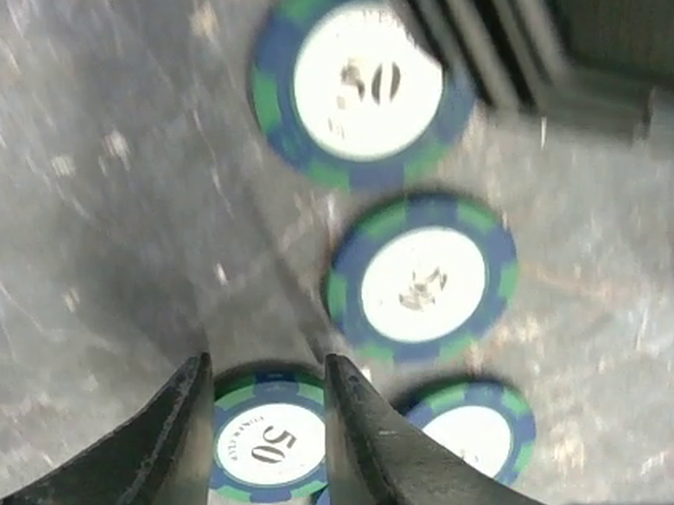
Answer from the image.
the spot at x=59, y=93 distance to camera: 0.114 meters
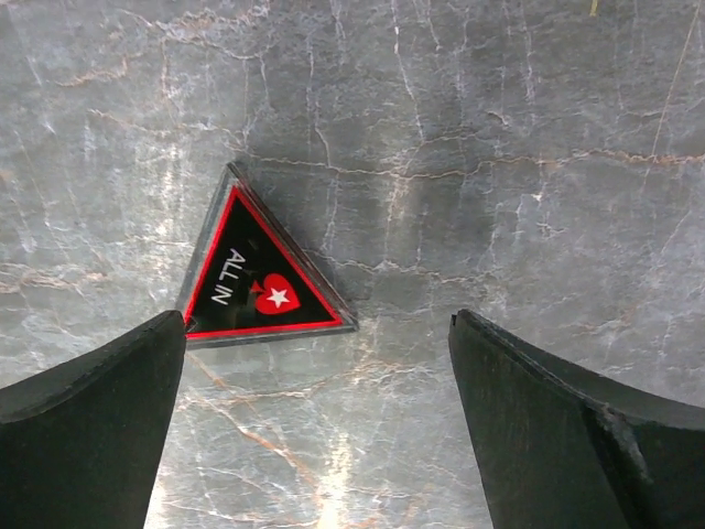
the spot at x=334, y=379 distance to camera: 0.179 meters
